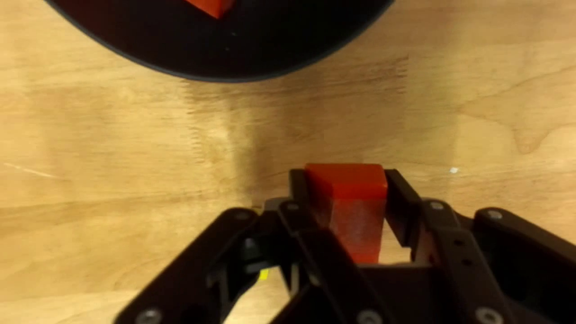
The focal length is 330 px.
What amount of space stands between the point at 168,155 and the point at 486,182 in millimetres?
215

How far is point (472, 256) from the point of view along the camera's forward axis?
0.297 feet

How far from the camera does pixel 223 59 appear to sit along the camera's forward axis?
0.508ft

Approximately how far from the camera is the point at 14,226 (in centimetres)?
22.6

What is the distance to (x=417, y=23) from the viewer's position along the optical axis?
19.0 centimetres

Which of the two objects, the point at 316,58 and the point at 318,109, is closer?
the point at 316,58

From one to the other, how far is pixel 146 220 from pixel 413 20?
0.213 m

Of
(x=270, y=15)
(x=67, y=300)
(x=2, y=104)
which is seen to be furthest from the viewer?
(x=67, y=300)

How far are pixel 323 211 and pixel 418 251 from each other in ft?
0.138

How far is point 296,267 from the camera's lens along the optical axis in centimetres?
10.2

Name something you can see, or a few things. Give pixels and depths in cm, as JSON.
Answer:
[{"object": "red block", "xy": [358, 216], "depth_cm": 14.2}]

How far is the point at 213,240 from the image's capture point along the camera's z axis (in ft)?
0.339

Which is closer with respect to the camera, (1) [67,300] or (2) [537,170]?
(2) [537,170]

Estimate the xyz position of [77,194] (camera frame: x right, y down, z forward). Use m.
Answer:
(-0.141, 0.020, 0.220)

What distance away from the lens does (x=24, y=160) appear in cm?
21.0

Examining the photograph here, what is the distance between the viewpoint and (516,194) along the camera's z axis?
0.232m

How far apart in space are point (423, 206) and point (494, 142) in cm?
12.8

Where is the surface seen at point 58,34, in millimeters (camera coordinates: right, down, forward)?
(-130, -73, 186)
